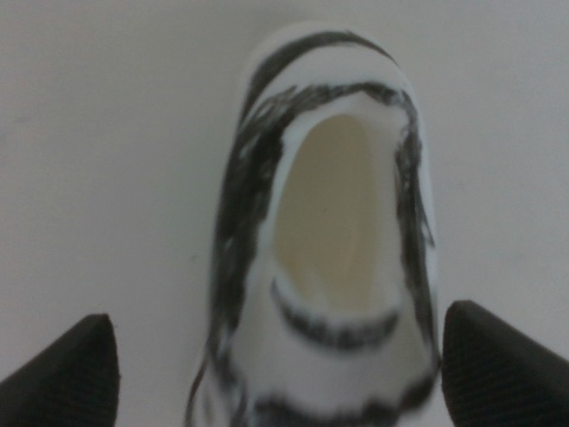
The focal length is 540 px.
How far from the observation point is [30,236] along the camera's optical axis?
0.170m

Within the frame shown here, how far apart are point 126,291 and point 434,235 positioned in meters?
0.101

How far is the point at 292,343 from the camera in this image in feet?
0.528

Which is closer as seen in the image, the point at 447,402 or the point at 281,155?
the point at 447,402

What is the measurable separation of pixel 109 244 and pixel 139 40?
64 mm

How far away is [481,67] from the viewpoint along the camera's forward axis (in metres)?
0.166

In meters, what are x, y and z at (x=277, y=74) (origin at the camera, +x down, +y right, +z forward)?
(-0.041, -0.002, 0.160)

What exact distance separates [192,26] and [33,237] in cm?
8.3

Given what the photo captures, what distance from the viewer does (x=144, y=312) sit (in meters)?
0.176

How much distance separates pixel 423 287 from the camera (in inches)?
6.62

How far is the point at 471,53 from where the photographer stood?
0.165 metres

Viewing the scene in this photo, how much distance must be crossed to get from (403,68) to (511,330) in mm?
91

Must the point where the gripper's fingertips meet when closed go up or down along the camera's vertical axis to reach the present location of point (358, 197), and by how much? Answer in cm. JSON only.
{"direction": "up", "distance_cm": 3.4}

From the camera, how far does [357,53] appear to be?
158 mm

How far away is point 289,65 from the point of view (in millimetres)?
159

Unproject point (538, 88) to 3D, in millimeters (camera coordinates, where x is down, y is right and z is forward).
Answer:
(-38, 78, 168)

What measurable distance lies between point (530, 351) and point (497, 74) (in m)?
0.101

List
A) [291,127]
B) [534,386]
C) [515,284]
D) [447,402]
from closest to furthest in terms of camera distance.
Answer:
[534,386]
[447,402]
[291,127]
[515,284]

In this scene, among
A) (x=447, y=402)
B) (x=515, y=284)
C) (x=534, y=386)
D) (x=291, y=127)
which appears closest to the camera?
(x=534, y=386)

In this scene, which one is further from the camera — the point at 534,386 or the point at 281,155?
the point at 281,155

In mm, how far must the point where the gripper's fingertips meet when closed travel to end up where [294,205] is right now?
51

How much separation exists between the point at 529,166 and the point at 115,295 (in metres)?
0.139

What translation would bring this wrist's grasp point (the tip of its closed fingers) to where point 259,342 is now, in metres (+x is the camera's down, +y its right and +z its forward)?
(0.010, -0.009, 0.044)

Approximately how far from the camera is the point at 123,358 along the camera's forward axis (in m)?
0.178

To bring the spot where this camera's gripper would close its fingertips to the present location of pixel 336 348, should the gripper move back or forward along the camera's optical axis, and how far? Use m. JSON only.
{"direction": "forward", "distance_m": 0.043}

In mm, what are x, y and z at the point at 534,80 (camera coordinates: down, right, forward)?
(-41, 76, 167)

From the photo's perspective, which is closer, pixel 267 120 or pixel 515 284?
pixel 267 120
